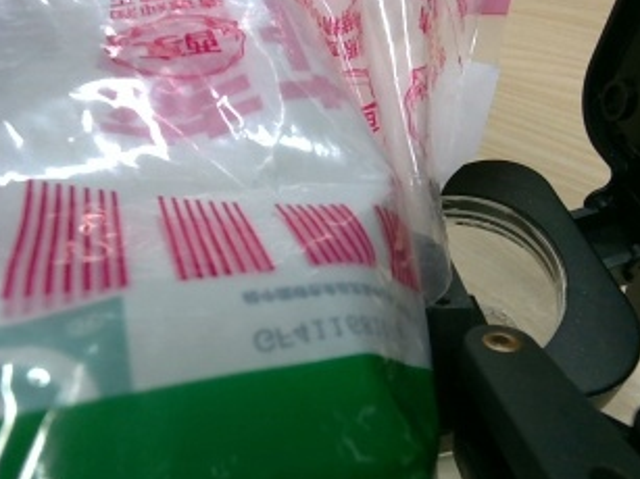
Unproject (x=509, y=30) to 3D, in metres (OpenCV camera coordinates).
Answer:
(0.139, -0.154, 0.320)

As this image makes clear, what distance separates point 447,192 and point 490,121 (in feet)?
0.525

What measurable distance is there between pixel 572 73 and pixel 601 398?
0.254 metres

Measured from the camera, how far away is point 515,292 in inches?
7.48

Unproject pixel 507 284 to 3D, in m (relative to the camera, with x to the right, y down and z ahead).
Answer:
(0.083, 0.020, 0.193)

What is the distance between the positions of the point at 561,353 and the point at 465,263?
0.114 meters

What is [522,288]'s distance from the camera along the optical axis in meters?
0.193

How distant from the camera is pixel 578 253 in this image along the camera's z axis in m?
0.105

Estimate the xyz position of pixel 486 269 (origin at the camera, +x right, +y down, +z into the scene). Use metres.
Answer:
(0.076, 0.014, 0.200)

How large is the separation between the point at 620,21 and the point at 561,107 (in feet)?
0.568

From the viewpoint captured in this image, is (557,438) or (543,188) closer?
(557,438)

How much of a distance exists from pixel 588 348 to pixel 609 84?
0.066 m

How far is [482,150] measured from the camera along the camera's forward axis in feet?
0.819

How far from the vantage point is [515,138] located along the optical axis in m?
0.250

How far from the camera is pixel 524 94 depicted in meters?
0.272

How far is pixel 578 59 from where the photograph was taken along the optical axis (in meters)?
0.281

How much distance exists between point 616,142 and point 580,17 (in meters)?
0.268

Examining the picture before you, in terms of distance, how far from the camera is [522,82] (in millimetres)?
280

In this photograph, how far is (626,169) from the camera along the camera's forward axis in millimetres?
106
